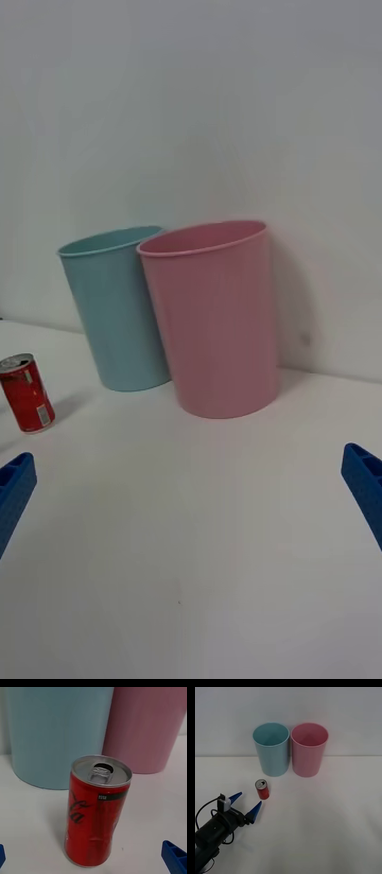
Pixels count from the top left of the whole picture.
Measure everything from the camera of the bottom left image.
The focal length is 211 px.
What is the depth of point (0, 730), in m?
0.379
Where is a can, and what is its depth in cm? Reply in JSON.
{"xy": [95, 810], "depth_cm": 16.7}
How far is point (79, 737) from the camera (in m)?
0.283
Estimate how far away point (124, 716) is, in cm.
34.7
